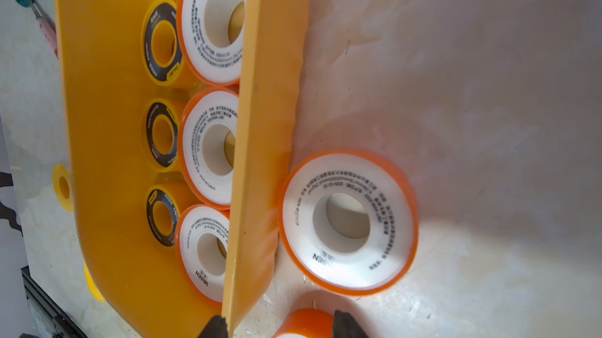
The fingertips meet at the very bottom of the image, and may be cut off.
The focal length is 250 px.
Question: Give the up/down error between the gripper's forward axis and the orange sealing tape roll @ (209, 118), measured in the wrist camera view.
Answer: 5.5cm up

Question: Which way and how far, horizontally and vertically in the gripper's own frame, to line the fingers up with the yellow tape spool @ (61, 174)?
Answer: 27.9cm left, then 3.2cm down

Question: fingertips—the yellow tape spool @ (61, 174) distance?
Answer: 35.6cm

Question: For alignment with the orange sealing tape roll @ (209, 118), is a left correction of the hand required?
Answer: Yes

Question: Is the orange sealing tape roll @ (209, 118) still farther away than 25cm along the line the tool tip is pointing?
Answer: No

